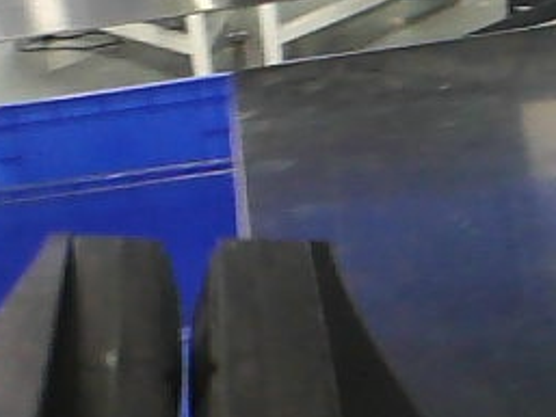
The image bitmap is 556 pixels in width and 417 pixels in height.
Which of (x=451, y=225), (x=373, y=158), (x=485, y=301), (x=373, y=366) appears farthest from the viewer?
(x=373, y=158)

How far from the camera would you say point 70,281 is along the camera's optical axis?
109 mm

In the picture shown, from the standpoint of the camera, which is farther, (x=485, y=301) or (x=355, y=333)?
(x=485, y=301)

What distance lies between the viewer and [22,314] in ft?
0.331

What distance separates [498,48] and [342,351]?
2.015 feet

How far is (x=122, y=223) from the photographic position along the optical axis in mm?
1186

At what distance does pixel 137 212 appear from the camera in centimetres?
118.6

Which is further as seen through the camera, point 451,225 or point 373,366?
point 451,225

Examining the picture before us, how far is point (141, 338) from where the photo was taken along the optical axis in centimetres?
10.3

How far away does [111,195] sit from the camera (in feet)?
3.844

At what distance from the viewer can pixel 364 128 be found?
593 millimetres

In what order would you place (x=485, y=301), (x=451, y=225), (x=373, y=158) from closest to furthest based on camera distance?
(x=485, y=301)
(x=451, y=225)
(x=373, y=158)

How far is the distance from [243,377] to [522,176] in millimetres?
444

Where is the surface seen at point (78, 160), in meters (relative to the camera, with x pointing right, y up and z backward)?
(-0.271, 0.063, -1.452)

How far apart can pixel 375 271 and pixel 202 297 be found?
1.134 feet

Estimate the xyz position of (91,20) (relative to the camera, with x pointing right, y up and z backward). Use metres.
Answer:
(-0.120, 0.122, -0.683)

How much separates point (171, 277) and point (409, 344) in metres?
0.299

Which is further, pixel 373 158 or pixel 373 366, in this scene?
pixel 373 158

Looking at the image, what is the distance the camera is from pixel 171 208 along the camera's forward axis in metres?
1.193

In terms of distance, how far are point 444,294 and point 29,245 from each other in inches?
31.83

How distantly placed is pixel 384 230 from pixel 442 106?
146 mm

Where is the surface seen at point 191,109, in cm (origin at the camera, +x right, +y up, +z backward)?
(-11.7, 13.5, -146.3)

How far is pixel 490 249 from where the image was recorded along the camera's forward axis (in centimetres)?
46.3
